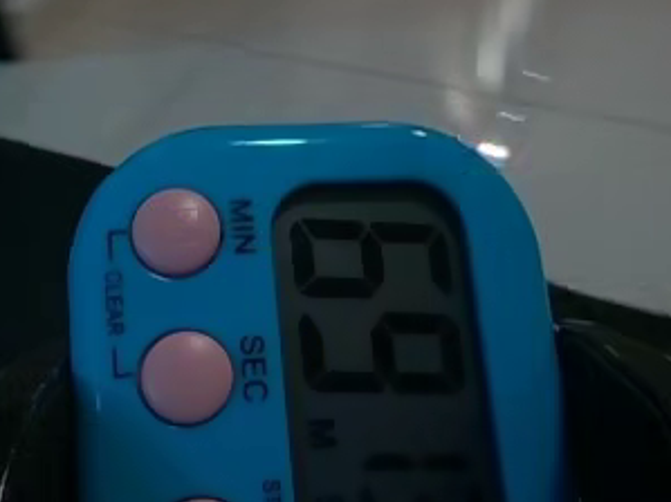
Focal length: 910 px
**Estimate the camera's range to the surface at (243, 435). I need it in cm. No need to be exact.**
9

**What depth does the camera see the surface at (476, 366) at (cm)? No need to be exact.**
10

**Does the gap between the lens and the surface at (167, 386) exceed 20 cm? Write 1 for yes and 0 for no.**
0

**What is the depth value of the surface at (382, 200) (cm)? No need to be exact.**
10

**What is the depth value of the surface at (510, 216) (cm)? No need to be exact.**
10

**How far back from the lens is the surface at (290, 386) (cm)? No need to be exact.**
9

